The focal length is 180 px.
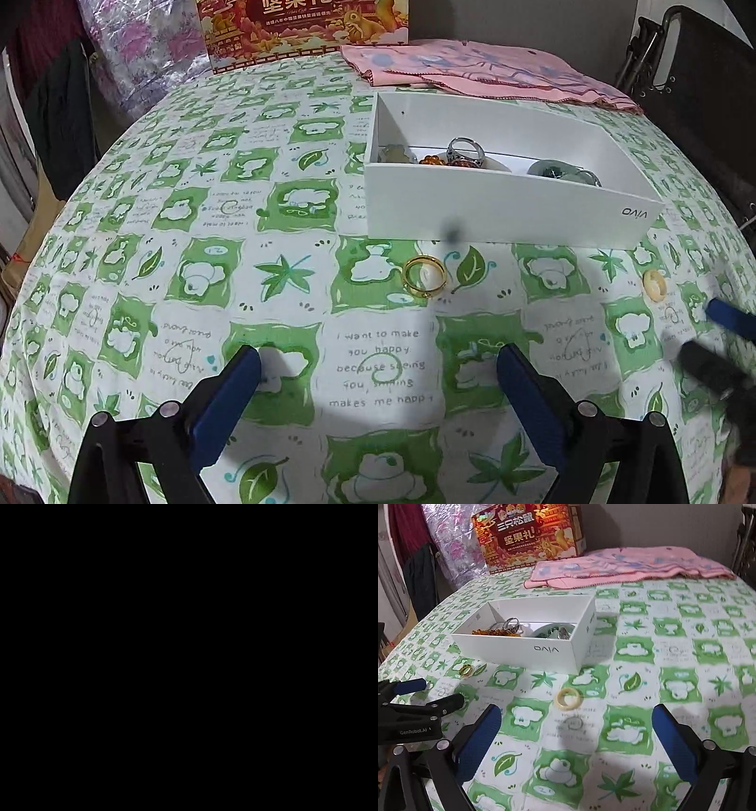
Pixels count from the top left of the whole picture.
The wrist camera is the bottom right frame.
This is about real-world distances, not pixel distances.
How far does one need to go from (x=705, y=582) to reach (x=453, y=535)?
1.093 metres

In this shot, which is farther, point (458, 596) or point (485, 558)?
point (485, 558)

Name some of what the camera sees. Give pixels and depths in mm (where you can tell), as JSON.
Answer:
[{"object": "gold ring", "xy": [465, 670]}, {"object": "red snack carton", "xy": [530, 526], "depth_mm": 488}, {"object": "white open box", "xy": [530, 646], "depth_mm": 181}, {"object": "folded pink cloth", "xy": [626, 564], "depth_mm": 393}, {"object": "cream ring", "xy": [568, 698]}]

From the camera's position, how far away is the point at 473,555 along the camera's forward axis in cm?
74.1

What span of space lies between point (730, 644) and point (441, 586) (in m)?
1.316

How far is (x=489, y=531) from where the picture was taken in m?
0.532

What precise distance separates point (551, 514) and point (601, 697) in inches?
22.23

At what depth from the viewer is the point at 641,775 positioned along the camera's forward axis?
10.4 cm

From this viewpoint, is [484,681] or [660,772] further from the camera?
[484,681]

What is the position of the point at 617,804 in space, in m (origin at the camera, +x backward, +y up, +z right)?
(-0.092, -0.101, 0.033)

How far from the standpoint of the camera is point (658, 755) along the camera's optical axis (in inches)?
4.37

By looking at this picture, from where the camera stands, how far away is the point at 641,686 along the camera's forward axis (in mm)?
160

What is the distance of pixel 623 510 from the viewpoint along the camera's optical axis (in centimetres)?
52.1

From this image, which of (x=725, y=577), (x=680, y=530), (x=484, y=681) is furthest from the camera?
(x=680, y=530)

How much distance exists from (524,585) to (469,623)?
0.188m

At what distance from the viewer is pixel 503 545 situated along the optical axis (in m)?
0.564

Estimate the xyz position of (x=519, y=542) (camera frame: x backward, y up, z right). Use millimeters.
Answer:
(-541, 404, -171)

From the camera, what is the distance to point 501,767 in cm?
12.8
